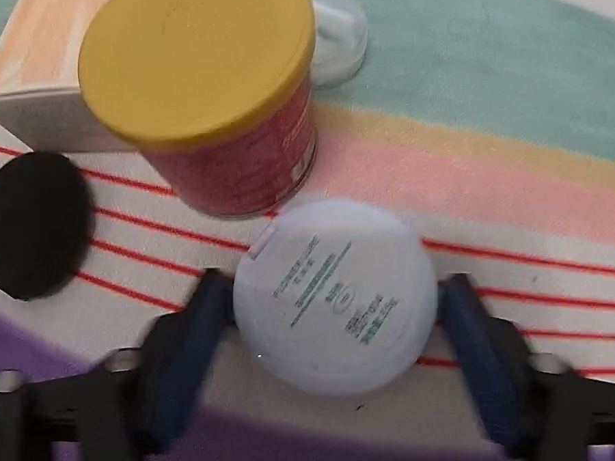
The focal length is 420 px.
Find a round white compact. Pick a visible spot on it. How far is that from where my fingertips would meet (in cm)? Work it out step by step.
Where the fingertips would meet: at (335, 285), depth ≈ 12.9 cm
Round white compact: at (333, 295), depth ≈ 10.7 cm
Forward = object depth - fingertip depth = 10.7 - 12.9 = -2.2 cm
Right of the fingertips ≈ -0.1 cm
Down from the fingertips ≈ -0.4 cm
Straight-line distance = √(forward² + right² + down²) = √((-2.2)² + (-0.1)² + (-0.4)²) = 2.2 cm
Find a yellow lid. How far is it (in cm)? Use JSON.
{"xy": [207, 82], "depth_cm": 8.0}
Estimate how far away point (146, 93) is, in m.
0.079
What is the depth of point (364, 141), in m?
0.142
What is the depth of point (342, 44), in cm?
15.6
